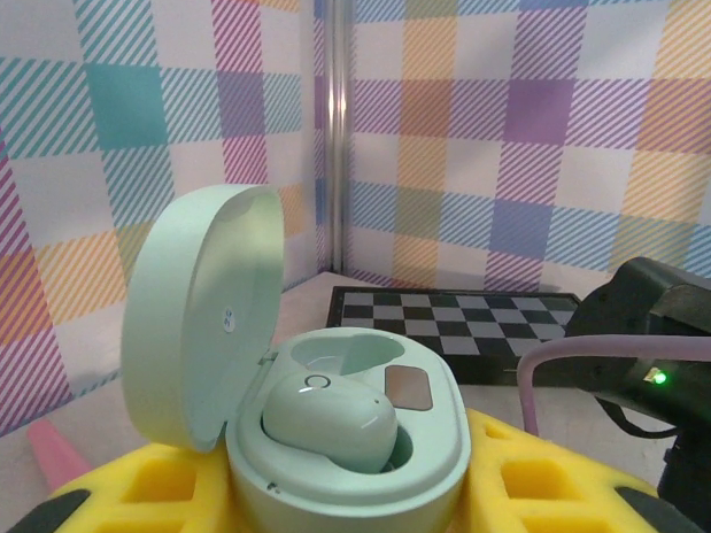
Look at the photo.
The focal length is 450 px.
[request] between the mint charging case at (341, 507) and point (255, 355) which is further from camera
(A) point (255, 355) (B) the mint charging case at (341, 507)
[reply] A
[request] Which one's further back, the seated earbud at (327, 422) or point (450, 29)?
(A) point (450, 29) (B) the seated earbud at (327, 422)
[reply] A
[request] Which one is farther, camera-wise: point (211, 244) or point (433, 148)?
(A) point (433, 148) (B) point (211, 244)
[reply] A
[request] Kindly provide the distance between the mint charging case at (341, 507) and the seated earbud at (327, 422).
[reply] 12 mm
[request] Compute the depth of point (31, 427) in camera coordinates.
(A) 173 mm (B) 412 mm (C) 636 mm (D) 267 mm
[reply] B
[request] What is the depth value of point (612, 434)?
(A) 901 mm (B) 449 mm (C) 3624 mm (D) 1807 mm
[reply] B
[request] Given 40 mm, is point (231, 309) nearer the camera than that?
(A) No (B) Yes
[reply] A
